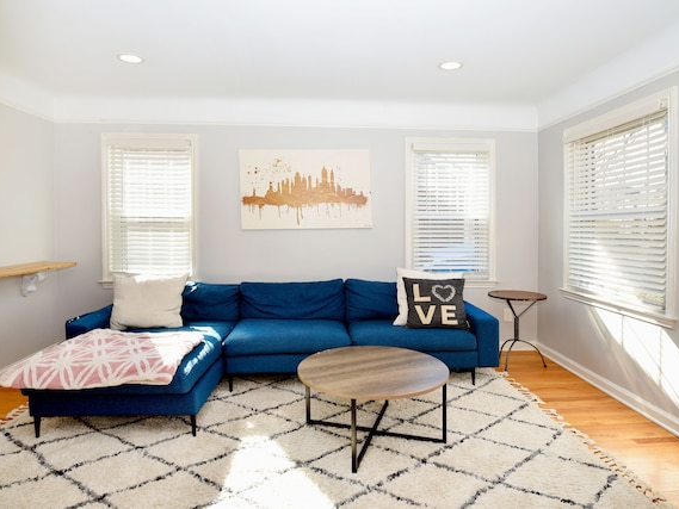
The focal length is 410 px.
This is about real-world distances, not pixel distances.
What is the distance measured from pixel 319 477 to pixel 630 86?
3.25 m

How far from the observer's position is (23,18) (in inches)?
96.0

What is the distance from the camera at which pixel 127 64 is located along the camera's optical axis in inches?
122

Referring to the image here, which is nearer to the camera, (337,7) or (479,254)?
(337,7)

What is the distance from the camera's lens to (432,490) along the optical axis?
1.95 meters

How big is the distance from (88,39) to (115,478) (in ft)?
8.69

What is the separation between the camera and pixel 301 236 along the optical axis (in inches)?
158

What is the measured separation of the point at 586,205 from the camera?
344 cm

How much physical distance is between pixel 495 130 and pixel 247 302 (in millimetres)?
2919

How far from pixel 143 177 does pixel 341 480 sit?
3.21 meters

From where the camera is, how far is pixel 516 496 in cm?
191

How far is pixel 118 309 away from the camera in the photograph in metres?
3.31

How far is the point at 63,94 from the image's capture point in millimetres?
3746

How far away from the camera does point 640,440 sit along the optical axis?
246 cm

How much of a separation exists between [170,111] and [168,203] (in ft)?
2.81

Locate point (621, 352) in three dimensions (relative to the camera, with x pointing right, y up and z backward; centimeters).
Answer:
(206, -71, -302)

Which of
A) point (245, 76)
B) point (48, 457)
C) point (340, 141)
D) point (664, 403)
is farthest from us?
point (340, 141)

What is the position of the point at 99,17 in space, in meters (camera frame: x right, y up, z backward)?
(-1.41, 1.39, -2.43)

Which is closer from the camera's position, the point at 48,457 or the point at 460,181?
the point at 48,457

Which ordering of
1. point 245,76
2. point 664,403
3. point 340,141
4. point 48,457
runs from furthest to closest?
point 340,141 > point 245,76 > point 664,403 > point 48,457

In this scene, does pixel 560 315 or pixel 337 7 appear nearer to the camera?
pixel 337 7

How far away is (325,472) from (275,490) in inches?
10.6

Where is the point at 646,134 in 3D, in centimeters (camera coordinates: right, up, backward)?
(208, 82, -280)
